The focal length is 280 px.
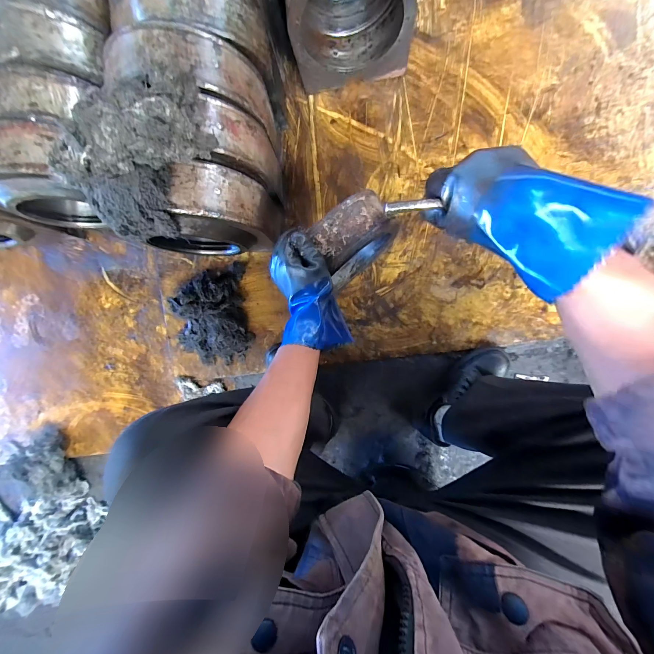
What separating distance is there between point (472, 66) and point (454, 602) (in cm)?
96.1

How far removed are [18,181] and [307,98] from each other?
24.69 inches

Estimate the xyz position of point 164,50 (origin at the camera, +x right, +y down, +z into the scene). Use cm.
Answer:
(-24.7, -42.0, 43.3)

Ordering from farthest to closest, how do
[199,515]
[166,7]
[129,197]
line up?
[166,7] → [129,197] → [199,515]

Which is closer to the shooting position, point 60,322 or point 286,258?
point 286,258

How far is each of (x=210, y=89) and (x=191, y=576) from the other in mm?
620

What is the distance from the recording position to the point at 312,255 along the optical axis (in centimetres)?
45.5

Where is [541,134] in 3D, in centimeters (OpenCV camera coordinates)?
(49.0, -44.0, 65.2)

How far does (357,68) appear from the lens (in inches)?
25.78

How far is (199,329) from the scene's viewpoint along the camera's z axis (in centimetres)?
74.3

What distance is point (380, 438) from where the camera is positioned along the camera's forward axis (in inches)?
29.00

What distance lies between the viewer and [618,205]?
0.203 meters

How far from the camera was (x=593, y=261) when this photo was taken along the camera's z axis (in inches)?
8.70

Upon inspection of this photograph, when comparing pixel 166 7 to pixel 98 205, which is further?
pixel 166 7

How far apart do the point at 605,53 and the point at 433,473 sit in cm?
103.9

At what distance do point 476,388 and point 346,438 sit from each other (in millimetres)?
359

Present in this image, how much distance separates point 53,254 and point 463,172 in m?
1.088

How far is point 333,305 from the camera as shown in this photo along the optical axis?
0.465m

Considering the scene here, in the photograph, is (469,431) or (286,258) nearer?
(286,258)

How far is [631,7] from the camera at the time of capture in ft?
2.017

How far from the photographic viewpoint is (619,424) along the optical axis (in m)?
0.215

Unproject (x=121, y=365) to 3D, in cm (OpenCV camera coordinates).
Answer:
(-59.4, 11.0, 82.4)

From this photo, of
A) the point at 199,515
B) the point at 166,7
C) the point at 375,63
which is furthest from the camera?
the point at 375,63
